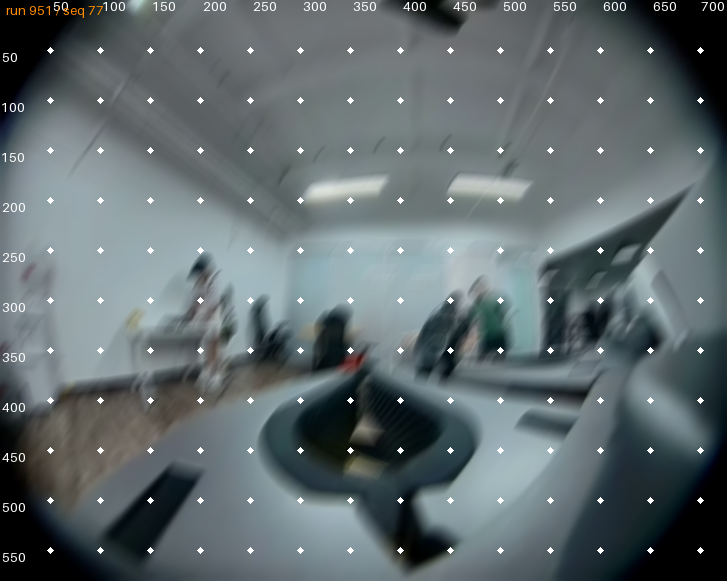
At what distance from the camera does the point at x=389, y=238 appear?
Approximately 10.9 feet.
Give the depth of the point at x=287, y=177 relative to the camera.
Approximately 6.6 feet.
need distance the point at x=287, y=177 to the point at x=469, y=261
Approximately 11.1 feet.
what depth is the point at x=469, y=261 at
Approximately 9.8 feet.
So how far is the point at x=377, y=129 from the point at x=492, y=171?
Approximately 7.2 feet.
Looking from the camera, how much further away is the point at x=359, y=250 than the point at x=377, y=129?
Approximately 4.3 feet.
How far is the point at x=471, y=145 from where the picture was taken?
Approximately 6.8 feet.
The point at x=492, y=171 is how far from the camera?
Approximately 7.7 feet.
